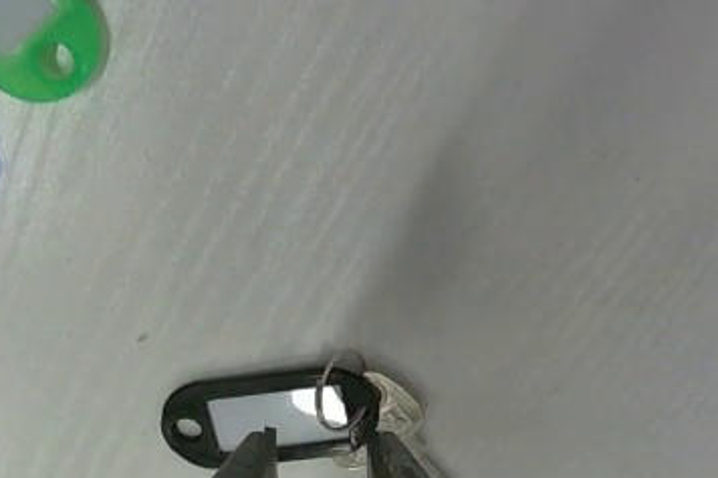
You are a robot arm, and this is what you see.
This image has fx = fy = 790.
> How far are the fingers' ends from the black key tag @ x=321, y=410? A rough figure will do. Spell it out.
Twenty-five millimetres
